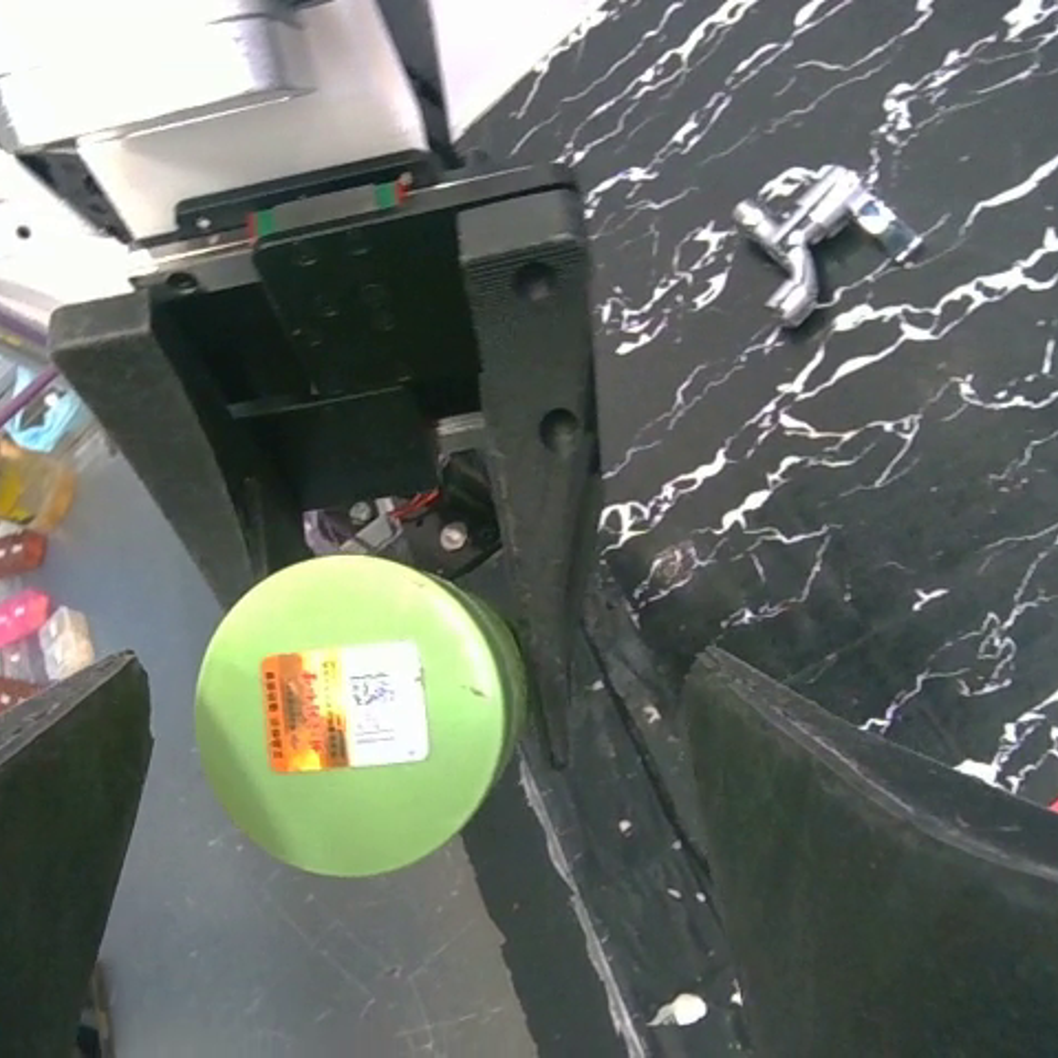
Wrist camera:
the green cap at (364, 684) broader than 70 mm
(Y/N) N
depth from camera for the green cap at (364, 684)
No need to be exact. 6 in
